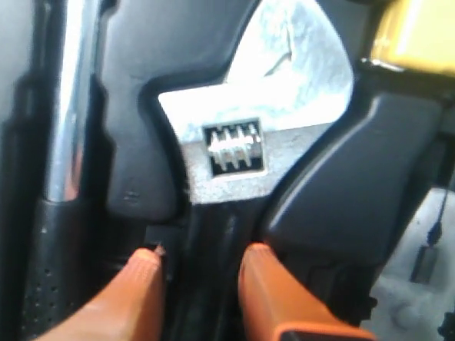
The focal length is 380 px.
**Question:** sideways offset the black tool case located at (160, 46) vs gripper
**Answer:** 1.2cm to the left.

